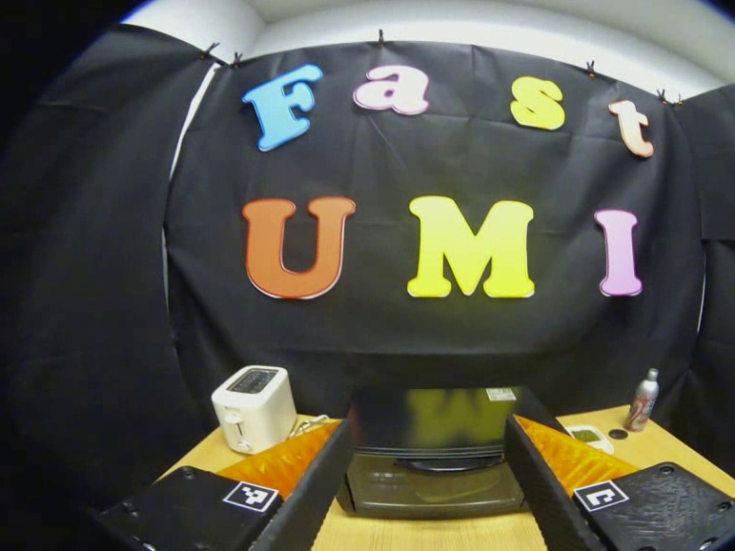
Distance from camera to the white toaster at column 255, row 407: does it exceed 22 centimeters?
Yes
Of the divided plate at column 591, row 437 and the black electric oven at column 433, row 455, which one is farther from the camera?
The divided plate
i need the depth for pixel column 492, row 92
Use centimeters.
73.8 centimeters
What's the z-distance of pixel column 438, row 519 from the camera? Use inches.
12.4 inches
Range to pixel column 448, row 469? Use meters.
0.277 meters
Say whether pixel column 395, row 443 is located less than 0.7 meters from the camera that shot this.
Yes
